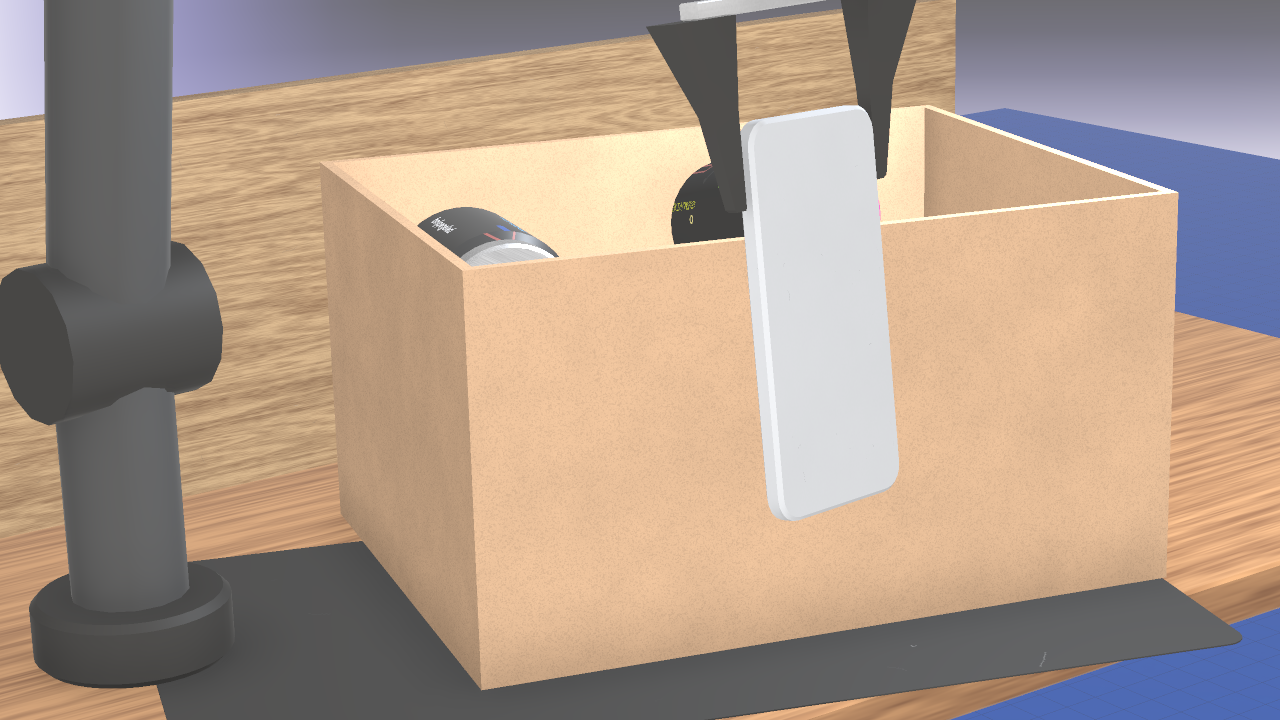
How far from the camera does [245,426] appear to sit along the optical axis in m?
1.85

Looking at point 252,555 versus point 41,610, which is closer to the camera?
point 41,610

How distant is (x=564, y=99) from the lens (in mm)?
1953

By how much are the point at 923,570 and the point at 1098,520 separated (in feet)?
0.35

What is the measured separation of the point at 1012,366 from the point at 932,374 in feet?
0.15

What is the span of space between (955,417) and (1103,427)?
0.09 metres

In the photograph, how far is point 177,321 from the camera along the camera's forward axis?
51.52 inches

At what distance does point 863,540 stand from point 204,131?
64.1cm

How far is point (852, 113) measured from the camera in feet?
3.06

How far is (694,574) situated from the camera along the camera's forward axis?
4.397 ft

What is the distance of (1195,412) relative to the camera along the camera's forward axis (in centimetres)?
174.6

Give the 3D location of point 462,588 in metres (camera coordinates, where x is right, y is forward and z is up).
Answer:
(-0.091, 1.327, -0.118)

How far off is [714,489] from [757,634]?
0.285 feet

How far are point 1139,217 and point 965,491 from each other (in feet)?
0.57

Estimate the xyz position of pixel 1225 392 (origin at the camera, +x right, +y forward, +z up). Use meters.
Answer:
(0.406, 1.789, -0.023)

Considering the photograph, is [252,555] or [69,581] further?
[252,555]

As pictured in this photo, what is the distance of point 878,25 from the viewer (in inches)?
36.99

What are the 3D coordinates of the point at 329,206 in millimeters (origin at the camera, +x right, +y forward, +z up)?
(-182, 1515, 90)

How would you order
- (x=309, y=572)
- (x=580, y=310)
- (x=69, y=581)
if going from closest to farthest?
1. (x=580, y=310)
2. (x=69, y=581)
3. (x=309, y=572)

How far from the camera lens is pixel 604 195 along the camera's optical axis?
1.59 m

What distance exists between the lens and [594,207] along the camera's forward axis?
158.7cm

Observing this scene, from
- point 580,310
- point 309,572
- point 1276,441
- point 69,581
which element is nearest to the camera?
point 580,310

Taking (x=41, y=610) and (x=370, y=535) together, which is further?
(x=370, y=535)
